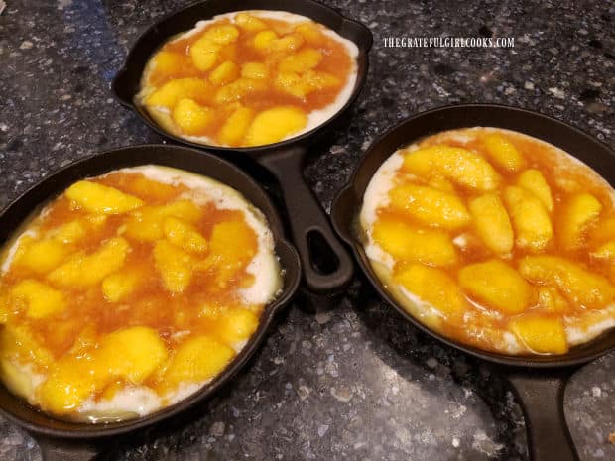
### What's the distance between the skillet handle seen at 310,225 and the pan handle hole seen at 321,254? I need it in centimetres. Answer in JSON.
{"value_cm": 2.0}

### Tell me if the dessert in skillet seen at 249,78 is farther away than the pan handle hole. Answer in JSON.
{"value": true}

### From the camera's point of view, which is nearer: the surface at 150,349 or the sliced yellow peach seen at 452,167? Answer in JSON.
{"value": "surface at 150,349"}

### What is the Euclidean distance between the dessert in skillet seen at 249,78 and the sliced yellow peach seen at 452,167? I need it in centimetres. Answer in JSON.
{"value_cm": 14.9}

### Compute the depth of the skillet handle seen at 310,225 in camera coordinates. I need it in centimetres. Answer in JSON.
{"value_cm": 39.7}

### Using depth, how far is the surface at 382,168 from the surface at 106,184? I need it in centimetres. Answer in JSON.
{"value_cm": 15.7}

